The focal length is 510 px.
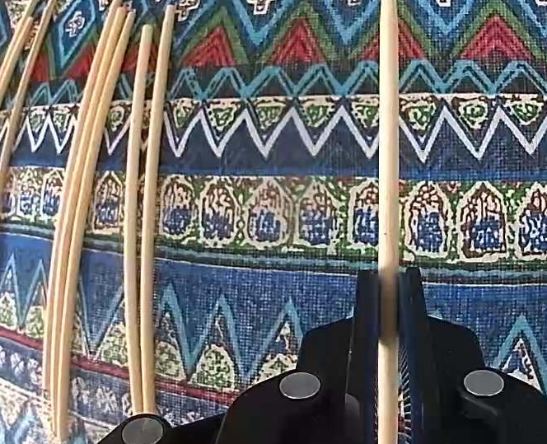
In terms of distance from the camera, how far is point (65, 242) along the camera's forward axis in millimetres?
213

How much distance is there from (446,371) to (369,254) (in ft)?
0.287

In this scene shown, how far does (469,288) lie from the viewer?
0.155 meters

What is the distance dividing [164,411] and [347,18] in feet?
0.559

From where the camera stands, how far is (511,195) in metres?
0.153

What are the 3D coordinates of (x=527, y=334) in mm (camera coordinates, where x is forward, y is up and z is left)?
(146, -38, -79)

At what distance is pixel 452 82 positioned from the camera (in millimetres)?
166

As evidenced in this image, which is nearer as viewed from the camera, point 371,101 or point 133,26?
point 371,101

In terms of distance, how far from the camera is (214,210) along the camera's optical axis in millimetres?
193

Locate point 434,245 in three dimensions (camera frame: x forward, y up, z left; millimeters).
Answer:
(161, -8, -52)

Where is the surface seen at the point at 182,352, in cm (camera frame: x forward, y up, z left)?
(19.1, -5.0, 3.6)

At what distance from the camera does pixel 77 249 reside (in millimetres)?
213

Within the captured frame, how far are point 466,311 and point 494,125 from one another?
64 mm

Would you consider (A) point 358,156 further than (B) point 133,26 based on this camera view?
No

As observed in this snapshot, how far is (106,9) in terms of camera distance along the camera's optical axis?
232 mm

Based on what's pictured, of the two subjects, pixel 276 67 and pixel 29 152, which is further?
pixel 29 152

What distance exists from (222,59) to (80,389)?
0.156 meters

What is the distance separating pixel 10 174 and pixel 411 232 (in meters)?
0.203

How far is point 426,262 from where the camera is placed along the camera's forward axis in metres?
0.161

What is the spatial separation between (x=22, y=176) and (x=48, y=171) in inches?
0.81

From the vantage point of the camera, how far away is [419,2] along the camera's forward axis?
17.3 centimetres
